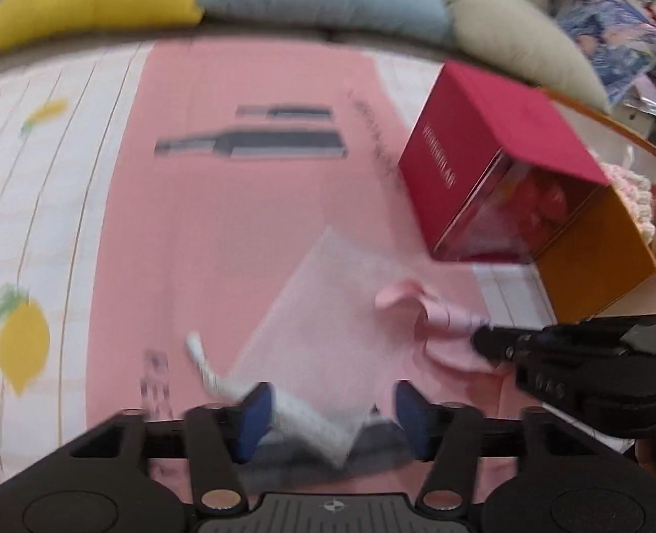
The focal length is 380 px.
Give me the range from the camera to the cloth @ [433, 311]. Measure in centimeters. Leave out the unit. Answer: 23.1
depth from camera for point [197, 148]
Measure in centimeters. Leave out the unit. Answer: 30.7
Find the real distance, not the image one, between point [326, 450] and the cloth @ [433, 311]. Measure in centimeters. Leave out the unit. Answer: 10.8
Report the point-to-point distance between point [337, 92] and point [87, 364]. Measure in centimeters. Leave out the unit. Answer: 36.4
Looking at this photo, what's the depth of point [326, 450]? Measure in centimeters. Leave out the unit. Answer: 19.9
Distance, point [197, 148] to point [329, 247]? Measure in centimeters. Leave out the unit. Answer: 14.9
Check which of point [156, 204] and point [337, 92] is farther from the camera. Answer: point [337, 92]
Between point [156, 204] and point [27, 445], what's the distance? Measure in centimeters. Leave out the unit. Answer: 19.7
